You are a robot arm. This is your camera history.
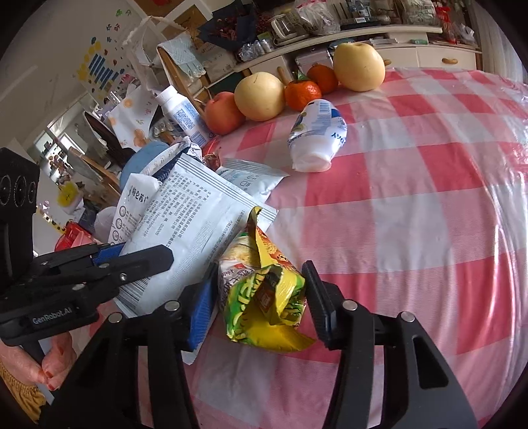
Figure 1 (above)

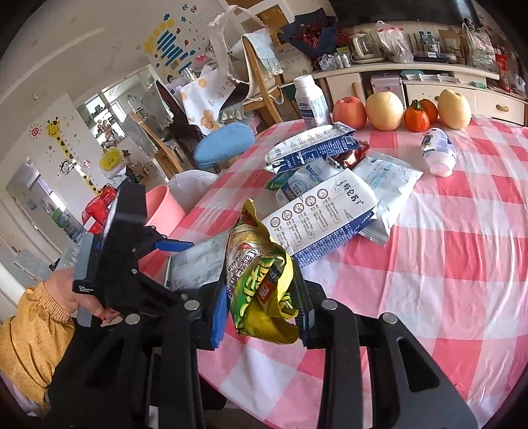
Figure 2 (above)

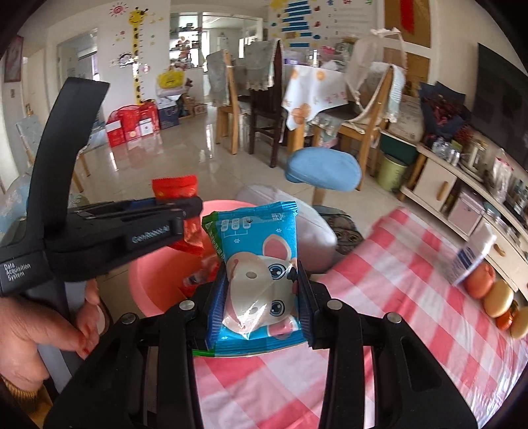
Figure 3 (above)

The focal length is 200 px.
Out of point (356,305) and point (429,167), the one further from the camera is point (429,167).
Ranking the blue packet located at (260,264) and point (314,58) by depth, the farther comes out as point (314,58).
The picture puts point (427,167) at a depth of 95.9 centimetres.
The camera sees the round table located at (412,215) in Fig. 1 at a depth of 11.1 centimetres.
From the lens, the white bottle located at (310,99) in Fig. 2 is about 33.6 centimetres away.
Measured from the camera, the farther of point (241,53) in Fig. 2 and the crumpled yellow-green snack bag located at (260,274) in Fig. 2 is point (241,53) in Fig. 2.
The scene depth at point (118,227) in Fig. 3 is 7.6 centimetres.
